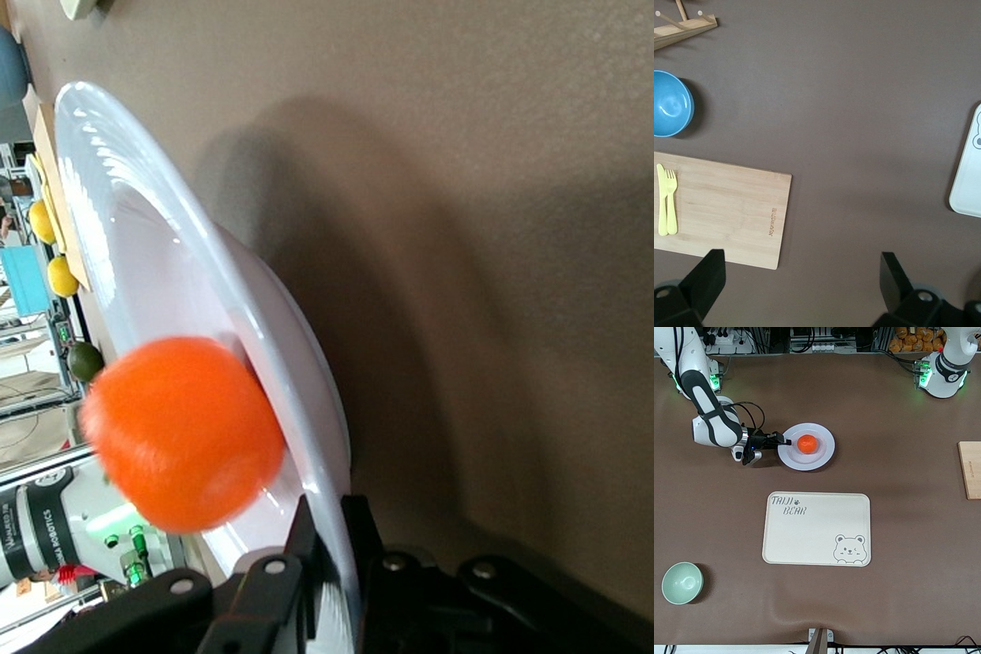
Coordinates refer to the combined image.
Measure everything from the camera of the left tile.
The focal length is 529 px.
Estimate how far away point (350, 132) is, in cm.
13.0
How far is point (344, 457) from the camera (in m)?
0.14
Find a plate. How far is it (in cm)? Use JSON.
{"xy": [167, 273], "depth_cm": 23.6}
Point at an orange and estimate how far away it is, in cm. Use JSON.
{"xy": [183, 433], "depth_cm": 16.2}
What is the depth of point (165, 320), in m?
0.25
